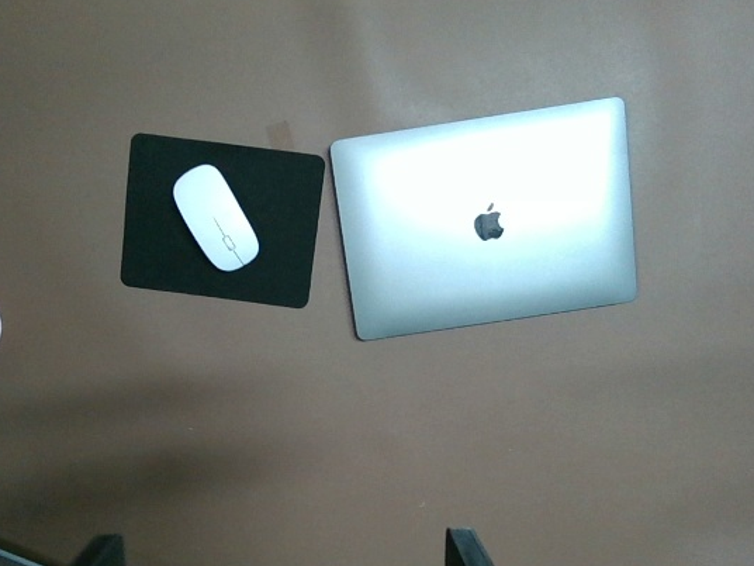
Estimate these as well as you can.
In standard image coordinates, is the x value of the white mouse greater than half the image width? no
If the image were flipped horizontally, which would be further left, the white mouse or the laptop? the laptop
